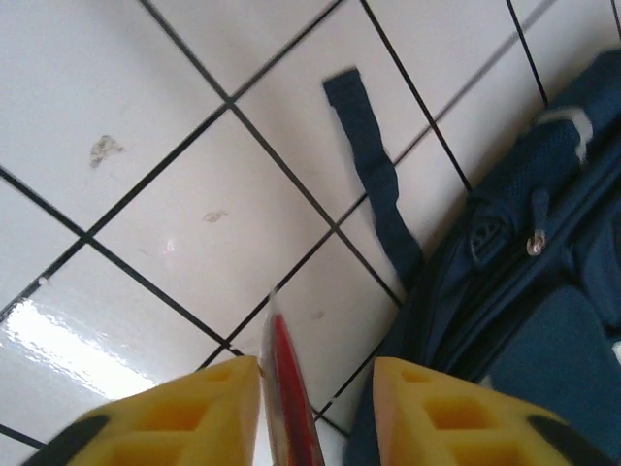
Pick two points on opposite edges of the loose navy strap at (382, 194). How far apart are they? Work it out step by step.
Real span ≈ 14.7 cm
Edges: (339, 74), (412, 276)
Span in the image = sqrt((412 - 339)^2 + (276 - 74)^2) = 215 px
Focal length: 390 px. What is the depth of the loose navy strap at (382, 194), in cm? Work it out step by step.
Distance from the camera = focal length * real span / span in the image = 390 * 14.7 / 215 = 26.7 cm
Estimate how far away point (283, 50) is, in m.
0.21
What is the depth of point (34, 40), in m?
0.16
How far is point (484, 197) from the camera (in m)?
0.26
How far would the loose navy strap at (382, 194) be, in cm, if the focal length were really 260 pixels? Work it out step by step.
Distance from the camera = focal length * real span / span in the image = 260 * 14.7 / 215 = 17.8 cm
